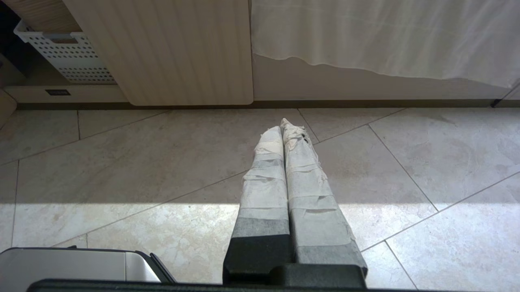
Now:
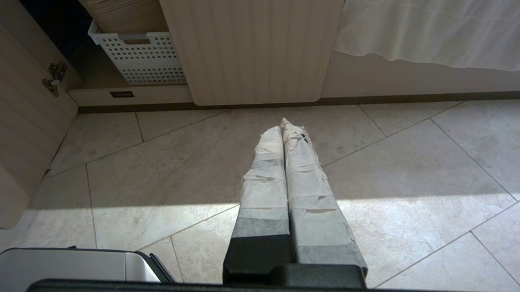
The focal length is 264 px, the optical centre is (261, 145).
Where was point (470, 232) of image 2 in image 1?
[384, 241]
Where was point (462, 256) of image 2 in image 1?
[372, 266]
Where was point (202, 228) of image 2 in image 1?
[119, 226]
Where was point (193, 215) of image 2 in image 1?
[112, 214]
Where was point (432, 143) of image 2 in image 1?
[364, 150]
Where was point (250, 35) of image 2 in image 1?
[163, 38]
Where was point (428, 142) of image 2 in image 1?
[360, 149]
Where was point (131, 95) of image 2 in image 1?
[67, 93]
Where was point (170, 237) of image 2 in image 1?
[85, 234]
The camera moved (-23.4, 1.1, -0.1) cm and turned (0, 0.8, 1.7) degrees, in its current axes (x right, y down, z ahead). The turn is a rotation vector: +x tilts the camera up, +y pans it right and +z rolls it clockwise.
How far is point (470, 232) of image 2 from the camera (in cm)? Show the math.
In image 1: (384, 241)
Lens distortion: small
Corrected for the turn = (384, 241) rotated by (0, -0.8, -1.7) degrees = (382, 237)
Parallax in x = 382 - 470 = -88 px
Pixels from centre = 382 - 261 = 121 px
Depth = (focal length · move right - pixels from centre · move ahead) / parallax = (264 · (-23.4) - 121 · (-0.1)) / (-88) = (-6177.6 - (-12.1)) / (-88) = -6165.5 / (-88) = 70.1 cm
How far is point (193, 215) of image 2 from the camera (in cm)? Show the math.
In image 1: (112, 214)
Lens distortion: small
Corrected for the turn = (112, 214) rotated by (0, -0.8, -1.7) degrees = (109, 219)
Parallax in x = 109 - 193 = -84 px
Pixels from centre = 109 - 261 = -152 px
Depth = (focal length · move right - pixels from centre · move ahead) / parallax = (264 · (-23.4) - (-152) · (-0.1)) / (-84) = (-6177.6 - 15.2) / (-84) = -6192.8 / (-84) = 73.7 cm
